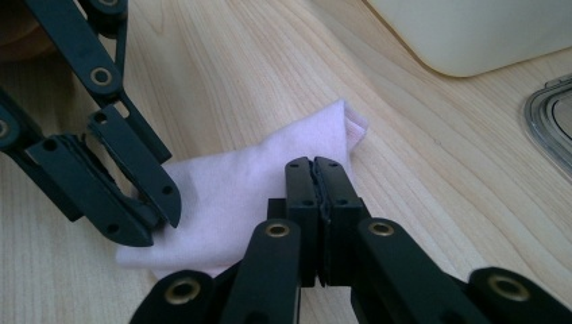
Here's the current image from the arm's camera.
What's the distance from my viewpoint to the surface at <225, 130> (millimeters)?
The camera is 146 mm from the surface at <225, 130>.
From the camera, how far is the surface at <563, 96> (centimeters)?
It's about 16.9 cm away.
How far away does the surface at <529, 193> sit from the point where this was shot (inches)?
5.6 in or so.
